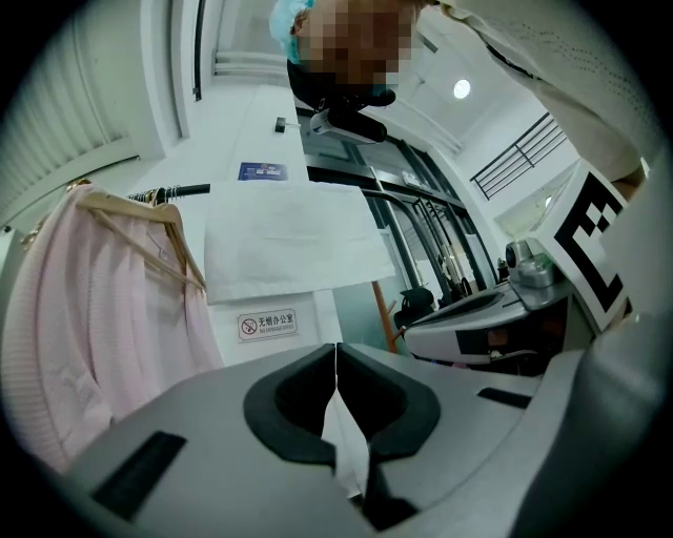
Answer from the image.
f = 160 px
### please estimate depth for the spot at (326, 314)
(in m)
Close to 0.699 meters.

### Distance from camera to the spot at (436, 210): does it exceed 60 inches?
Yes

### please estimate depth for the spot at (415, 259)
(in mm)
Around 1572 millimeters.

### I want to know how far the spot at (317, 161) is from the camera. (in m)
1.425 meters, roughly.

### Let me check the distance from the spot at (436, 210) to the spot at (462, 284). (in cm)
Close to 122.1 centimeters.

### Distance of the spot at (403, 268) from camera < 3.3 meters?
Yes

